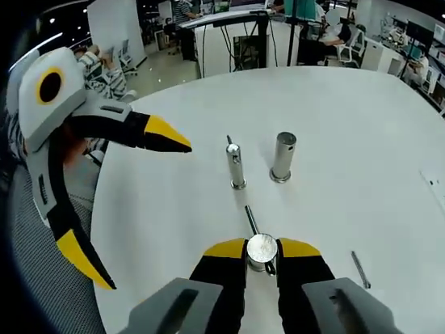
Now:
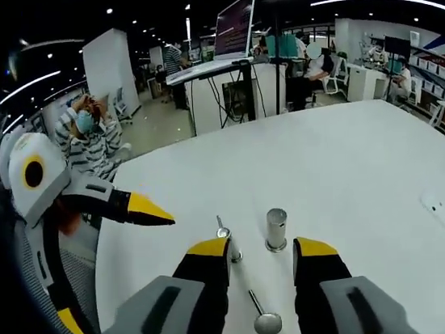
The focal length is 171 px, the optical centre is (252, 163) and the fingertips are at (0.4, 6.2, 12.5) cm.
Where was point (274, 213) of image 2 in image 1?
[283, 136]
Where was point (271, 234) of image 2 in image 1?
[278, 159]
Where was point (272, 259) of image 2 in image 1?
[275, 188]
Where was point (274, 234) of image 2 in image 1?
[281, 159]
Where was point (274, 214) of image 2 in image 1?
[284, 137]
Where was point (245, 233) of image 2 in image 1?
[252, 162]
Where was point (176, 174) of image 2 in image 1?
[184, 108]
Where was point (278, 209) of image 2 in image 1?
[287, 133]
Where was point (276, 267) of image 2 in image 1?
[278, 197]
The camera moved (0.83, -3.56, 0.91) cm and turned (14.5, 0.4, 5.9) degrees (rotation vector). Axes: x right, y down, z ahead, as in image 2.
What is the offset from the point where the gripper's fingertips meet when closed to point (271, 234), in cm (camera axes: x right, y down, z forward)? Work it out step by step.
Same point in image 1: (278, 159)
Lens distortion: too large to triangulate
Depth by eye ≈ 16.3 cm
Right of the camera ≈ 2.0 cm
Down from the camera ≈ 7.2 cm
From the fingertips = (right, down, depth) - fingertips = (2.0, 7.2, 16.3) - (0.4, 6.2, 12.5) = (1.6, 1.0, 3.8) cm
Would the fingertips close on that exact spot? no
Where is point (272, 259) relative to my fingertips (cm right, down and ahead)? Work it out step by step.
Same point in image 1: (275, 188)
Lens distortion: too large to triangulate
Depth by eye ≈ 17.7 cm
Right of the camera ≈ 2.3 cm
Down from the camera ≈ 11.2 cm
From the fingertips = (right, down, depth) - fingertips = (2.3, 11.2, 17.7) - (0.4, 6.2, 12.5) = (1.9, 5.0, 5.2) cm
Would the fingertips close on that exact spot? no
